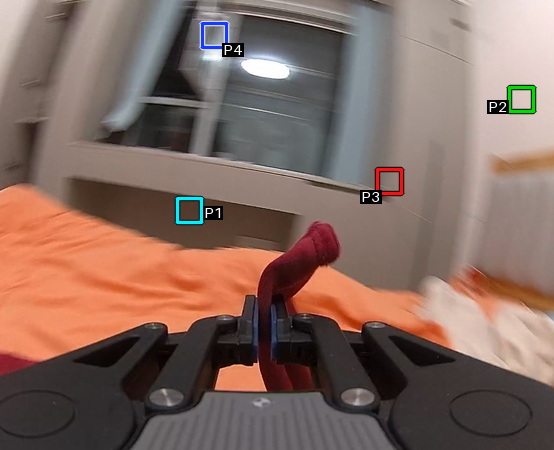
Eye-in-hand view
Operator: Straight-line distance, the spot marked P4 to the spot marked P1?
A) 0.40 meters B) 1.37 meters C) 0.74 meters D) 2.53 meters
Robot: B
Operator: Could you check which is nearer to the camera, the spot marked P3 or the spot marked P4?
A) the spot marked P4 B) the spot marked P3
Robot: B
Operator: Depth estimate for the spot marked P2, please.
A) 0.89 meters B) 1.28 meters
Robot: B
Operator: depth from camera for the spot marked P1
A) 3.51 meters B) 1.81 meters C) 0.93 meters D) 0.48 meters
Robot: B
